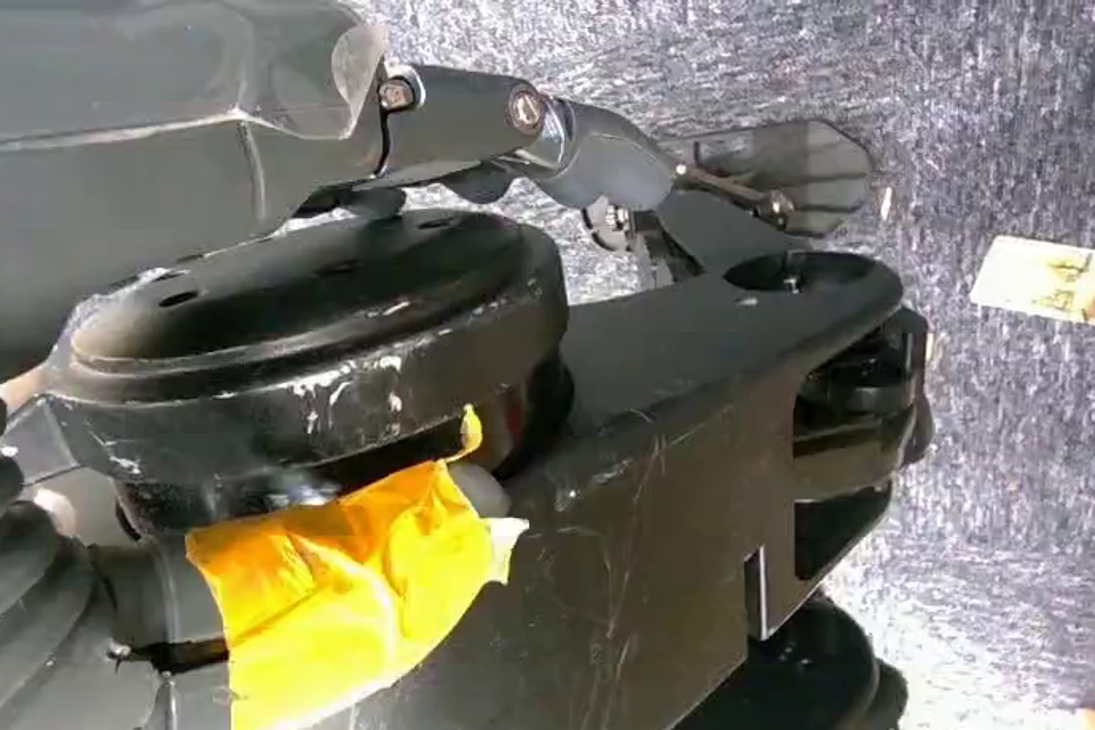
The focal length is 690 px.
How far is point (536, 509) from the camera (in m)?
0.142
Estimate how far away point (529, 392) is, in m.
0.148
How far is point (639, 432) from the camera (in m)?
0.157
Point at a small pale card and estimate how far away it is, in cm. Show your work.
Location: (1052, 279)
Opposite edges: (1047, 317), (1059, 245)
Span in the image = √((1059 - 1047)² + (317 - 245)²) = 73 px
True span ≈ 5.9 cm
Distance from the camera = focal length × true span / span in the image = 690 × 5.9 / 73 = 55.8 cm
